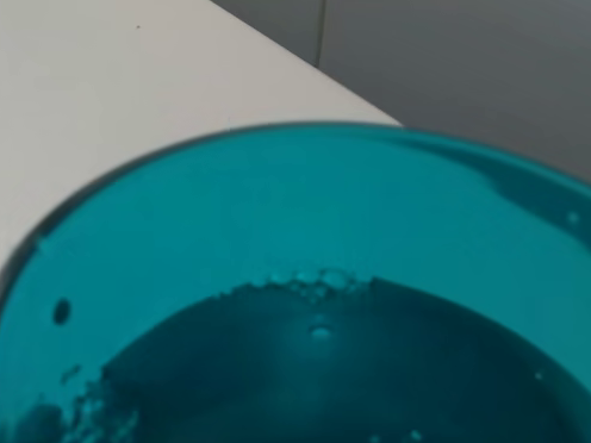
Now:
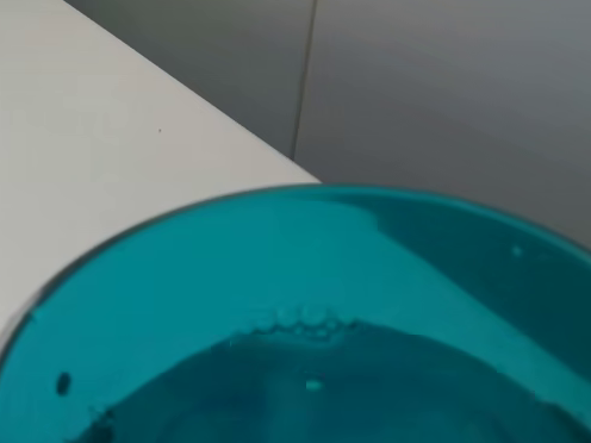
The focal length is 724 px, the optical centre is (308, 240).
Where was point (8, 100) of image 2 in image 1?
out of view
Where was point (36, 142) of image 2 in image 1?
out of view
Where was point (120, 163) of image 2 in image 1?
[72, 60]
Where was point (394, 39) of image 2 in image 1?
out of view
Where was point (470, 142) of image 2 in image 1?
[535, 38]
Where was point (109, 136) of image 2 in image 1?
[61, 27]
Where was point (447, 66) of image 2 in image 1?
out of view
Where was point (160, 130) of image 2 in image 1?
[129, 20]
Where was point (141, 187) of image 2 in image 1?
[96, 89]
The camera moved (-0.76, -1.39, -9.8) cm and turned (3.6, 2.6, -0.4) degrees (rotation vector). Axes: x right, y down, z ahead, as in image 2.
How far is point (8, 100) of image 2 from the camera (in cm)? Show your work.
Match in image 1: out of view, so can't triangulate
Estimated depth: about 43.2 cm
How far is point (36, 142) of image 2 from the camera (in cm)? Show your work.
Match in image 1: out of view, so can't triangulate
Estimated depth: about 40.4 cm
